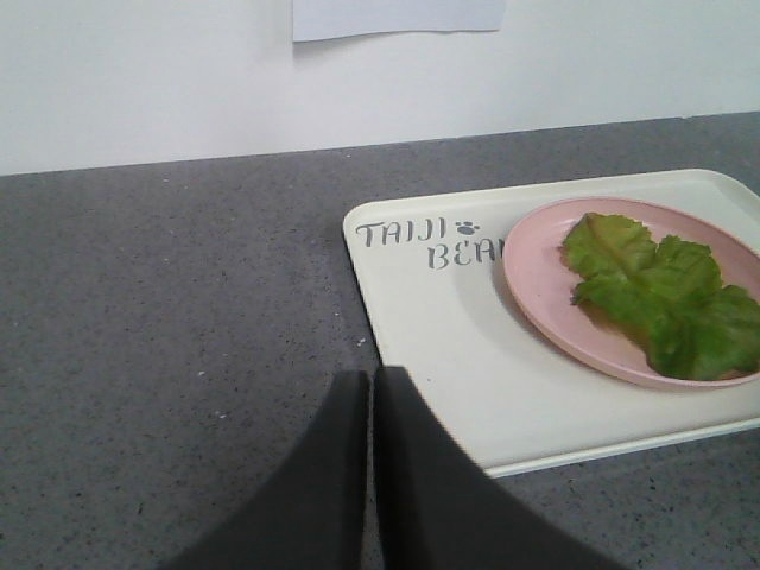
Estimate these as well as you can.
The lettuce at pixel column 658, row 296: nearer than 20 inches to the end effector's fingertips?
yes
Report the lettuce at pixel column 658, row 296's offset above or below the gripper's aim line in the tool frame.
down 4.3 inches
